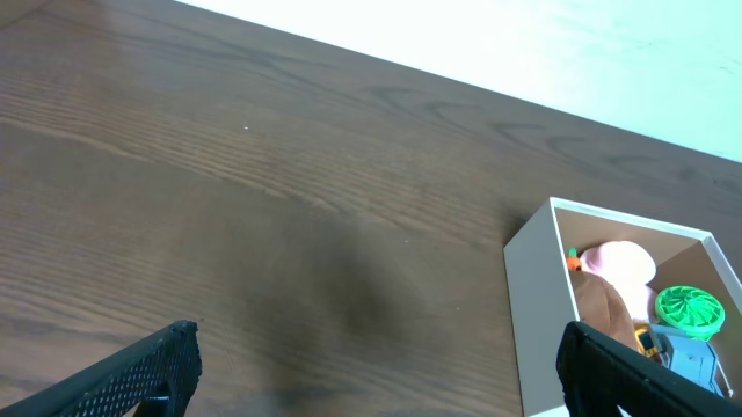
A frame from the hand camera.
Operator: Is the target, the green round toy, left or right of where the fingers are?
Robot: right
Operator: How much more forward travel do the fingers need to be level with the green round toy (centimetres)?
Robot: 20.5 cm
